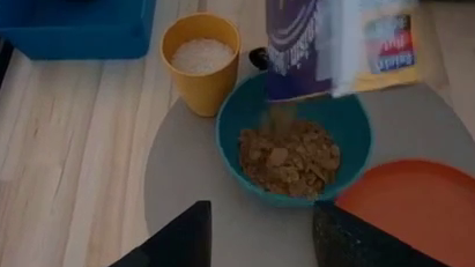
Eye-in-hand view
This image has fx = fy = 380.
<question>What is the forward (approach-axis) distance from the jaw tips to the teal bowl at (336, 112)? Roughly is fine.</question>
<answer>0.29 m.</answer>
<question>0.5 m forward along the gripper axis — would that still leave it short of the cup?</question>
<answer>No.</answer>
<question>Which way is the teal bowl from the fingertips, left or right, and how far? Roughly is fine.</question>
<answer>Right 0.10 m.</answer>
<question>what sideways move puts the gripper in line with the cup? Roughly is fine.</question>
<answer>Left 0.04 m.</answer>
